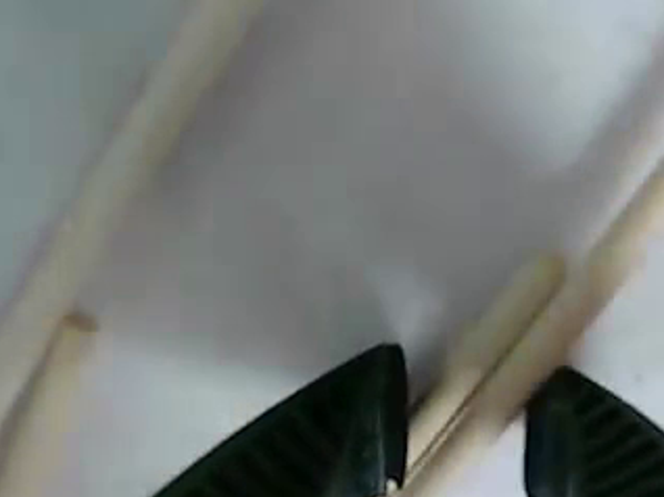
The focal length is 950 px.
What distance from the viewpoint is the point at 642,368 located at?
13.5 cm

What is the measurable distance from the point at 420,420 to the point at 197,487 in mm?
46

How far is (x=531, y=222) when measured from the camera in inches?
4.98

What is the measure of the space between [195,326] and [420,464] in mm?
39

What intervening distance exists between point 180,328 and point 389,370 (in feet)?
0.107

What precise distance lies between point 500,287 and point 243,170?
0.127ft

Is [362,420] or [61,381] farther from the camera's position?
[61,381]

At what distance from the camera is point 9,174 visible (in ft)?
0.429

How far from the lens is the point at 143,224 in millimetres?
135

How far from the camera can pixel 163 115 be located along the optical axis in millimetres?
124

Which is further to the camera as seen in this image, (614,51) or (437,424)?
(437,424)

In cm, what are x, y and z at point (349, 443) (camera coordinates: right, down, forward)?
(0.2, 2.3, 11.4)

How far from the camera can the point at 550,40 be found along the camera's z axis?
0.117m

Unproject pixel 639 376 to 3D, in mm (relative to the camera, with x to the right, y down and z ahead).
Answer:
(45, 19, 136)

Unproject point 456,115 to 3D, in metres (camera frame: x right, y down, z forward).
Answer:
(0.016, -0.017, 0.122)

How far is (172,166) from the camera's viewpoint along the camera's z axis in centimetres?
13.1

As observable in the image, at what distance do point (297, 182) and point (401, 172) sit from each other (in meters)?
0.014

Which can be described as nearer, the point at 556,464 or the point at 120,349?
the point at 556,464

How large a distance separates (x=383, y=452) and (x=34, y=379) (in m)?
0.054

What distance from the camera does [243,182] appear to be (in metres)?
0.130

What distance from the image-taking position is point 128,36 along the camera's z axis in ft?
0.398
